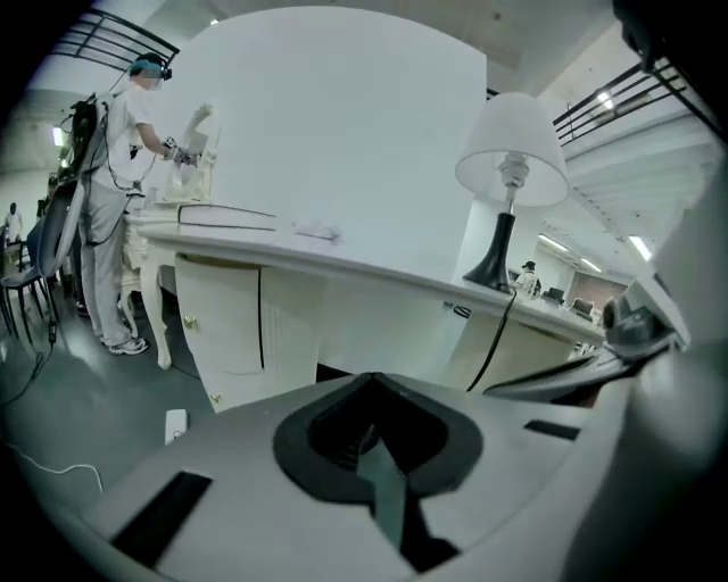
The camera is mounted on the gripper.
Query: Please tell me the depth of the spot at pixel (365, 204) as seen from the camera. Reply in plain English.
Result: The spot at pixel (365, 204) sits 66.1 cm from the camera.
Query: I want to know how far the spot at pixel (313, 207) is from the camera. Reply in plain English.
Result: The spot at pixel (313, 207) is at a depth of 68.6 cm.
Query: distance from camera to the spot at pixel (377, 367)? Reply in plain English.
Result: The distance from the camera to the spot at pixel (377, 367) is 82.7 cm.
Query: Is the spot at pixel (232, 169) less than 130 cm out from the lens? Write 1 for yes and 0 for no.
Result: 1
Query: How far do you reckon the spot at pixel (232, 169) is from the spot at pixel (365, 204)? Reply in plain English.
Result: The spot at pixel (232, 169) and the spot at pixel (365, 204) sit about 79.0 cm from each other.
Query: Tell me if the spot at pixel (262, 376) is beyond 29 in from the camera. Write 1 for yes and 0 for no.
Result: 0
